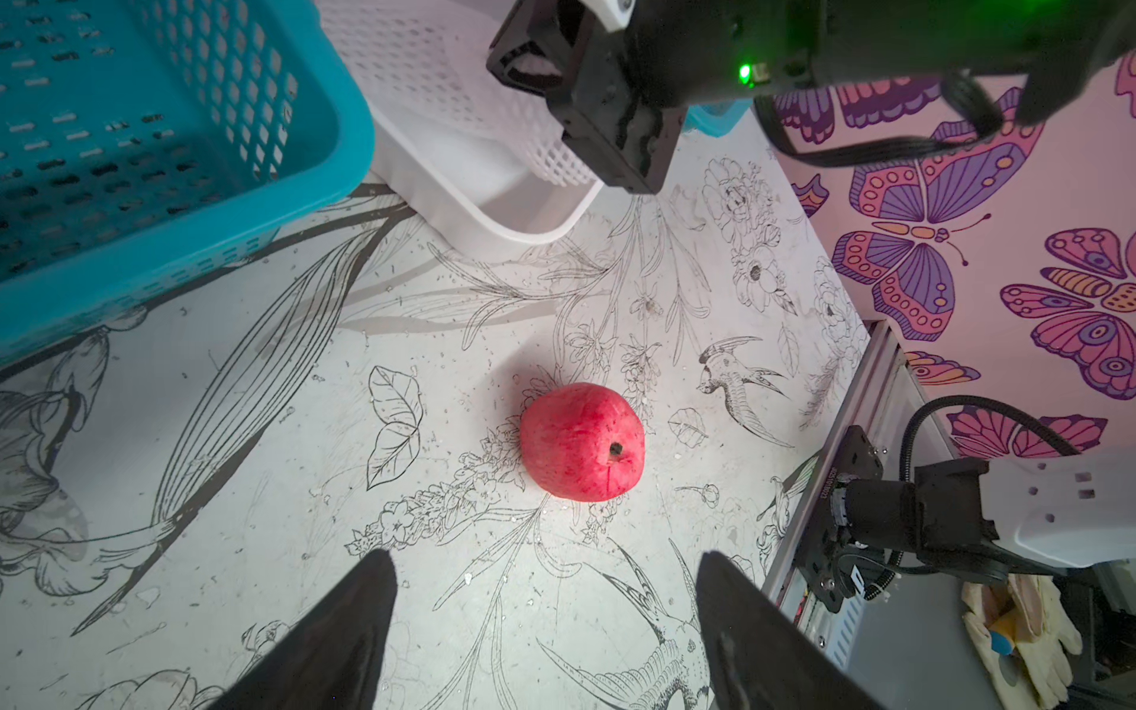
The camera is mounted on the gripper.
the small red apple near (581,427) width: 7.6 centimeters
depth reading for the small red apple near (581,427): 22.4 centimeters
